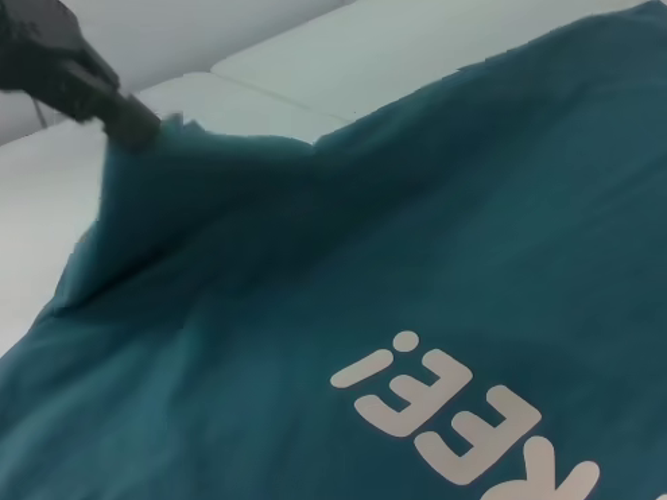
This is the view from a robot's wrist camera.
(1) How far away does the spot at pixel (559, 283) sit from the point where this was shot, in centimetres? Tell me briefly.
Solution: 45.1 centimeters or so.
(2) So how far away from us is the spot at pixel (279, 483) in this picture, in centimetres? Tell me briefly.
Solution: 36.9 centimeters, roughly.
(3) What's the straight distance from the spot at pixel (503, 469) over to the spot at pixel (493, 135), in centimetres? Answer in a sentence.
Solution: I'd say 32.0 centimeters.
